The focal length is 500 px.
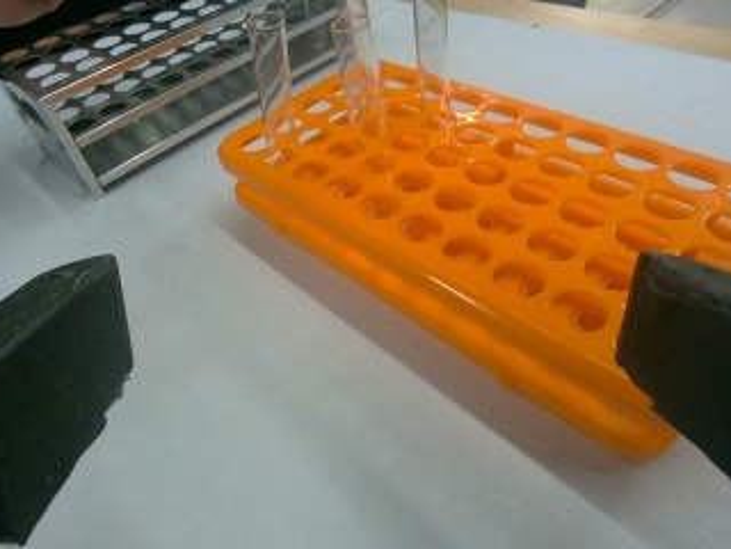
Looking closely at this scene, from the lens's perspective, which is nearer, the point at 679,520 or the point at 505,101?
the point at 679,520

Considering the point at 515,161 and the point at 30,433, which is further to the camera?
the point at 515,161

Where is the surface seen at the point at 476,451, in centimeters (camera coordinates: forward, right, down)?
(18.8, 4.1, 6.6)

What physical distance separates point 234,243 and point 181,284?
3.8 cm

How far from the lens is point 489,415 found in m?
0.197

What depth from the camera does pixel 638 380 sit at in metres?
0.085

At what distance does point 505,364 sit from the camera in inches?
7.20

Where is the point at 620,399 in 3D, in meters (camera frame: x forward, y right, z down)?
(0.154, 0.077, 0.038)

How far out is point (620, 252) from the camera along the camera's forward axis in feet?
0.602

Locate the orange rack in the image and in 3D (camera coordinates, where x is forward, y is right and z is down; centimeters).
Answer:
(542, 229), at (19.5, 6.8, -1.7)

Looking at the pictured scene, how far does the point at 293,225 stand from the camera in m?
0.245

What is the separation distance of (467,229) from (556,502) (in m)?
0.102

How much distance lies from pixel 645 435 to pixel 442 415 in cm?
7.0

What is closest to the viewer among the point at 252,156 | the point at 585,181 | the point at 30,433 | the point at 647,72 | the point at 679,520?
the point at 30,433

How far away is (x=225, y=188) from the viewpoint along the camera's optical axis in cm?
31.8

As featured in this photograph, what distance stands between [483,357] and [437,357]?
0.100 feet

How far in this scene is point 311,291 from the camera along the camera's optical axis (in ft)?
0.820

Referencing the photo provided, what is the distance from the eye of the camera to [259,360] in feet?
0.736
